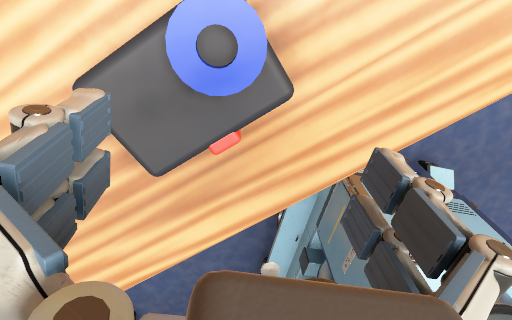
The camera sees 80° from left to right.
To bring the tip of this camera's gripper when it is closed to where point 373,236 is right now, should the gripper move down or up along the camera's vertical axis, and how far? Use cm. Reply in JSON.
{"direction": "down", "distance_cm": 3.2}

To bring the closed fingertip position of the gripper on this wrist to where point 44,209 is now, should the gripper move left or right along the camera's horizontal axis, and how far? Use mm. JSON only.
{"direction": "left", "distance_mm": 63}

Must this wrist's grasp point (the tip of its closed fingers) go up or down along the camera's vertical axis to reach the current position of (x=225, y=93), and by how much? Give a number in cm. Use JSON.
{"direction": "up", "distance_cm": 4.6}

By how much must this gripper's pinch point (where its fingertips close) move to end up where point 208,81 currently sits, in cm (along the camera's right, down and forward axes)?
(-2.3, -5.3, 4.9)

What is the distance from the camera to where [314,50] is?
22.7 centimetres

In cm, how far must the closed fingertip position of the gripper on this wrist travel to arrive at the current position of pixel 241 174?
12.8

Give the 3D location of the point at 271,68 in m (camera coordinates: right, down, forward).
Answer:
(0.010, -0.060, 0.203)

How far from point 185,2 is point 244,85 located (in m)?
0.058

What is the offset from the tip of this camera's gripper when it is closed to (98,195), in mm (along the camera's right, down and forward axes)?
(-62, 13, -14)

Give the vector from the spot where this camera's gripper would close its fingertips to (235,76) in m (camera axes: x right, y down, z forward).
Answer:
(-0.006, -0.056, 0.048)

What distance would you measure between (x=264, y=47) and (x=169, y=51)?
5.8 centimetres

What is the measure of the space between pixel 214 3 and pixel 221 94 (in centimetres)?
5.4

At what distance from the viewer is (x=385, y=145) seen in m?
0.270

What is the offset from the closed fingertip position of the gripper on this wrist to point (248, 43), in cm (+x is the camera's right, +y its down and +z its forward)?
(0.3, -7.4, 3.9)

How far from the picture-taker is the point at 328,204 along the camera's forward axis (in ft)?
2.946

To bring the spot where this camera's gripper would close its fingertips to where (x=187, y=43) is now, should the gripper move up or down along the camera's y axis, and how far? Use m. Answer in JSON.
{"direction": "up", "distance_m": 0.073}

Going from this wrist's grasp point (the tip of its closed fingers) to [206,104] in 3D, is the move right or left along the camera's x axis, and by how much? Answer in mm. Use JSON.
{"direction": "left", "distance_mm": 27}

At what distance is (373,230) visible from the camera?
0.138 metres

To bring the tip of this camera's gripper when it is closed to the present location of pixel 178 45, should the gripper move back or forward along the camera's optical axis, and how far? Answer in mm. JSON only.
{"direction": "forward", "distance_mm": 38}

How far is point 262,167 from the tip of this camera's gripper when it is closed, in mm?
125
